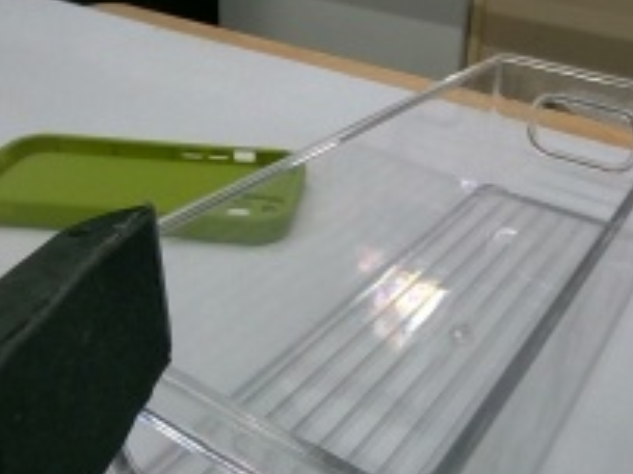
**I'd like the distance from the camera to the surface at 506,279. (Unit: cm)**
Approx. 28.2 centimetres

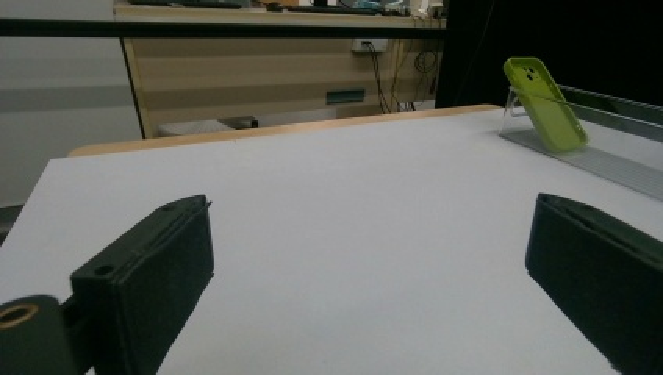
**I'd like the distance from the camera to the green phone case at 544,102. (Unit: cm)**
Approx. 44.0 centimetres

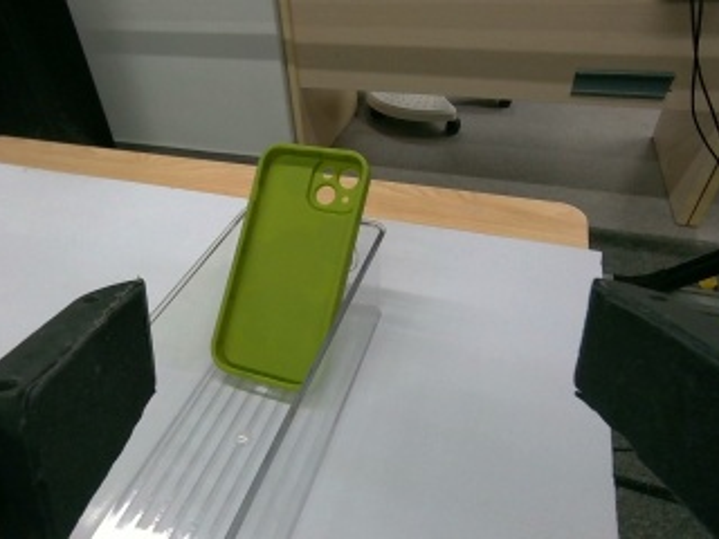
**I'd like the distance from the camera to the green phone case at 290,266. (Unit: cm)**
Approx. 31.0 centimetres

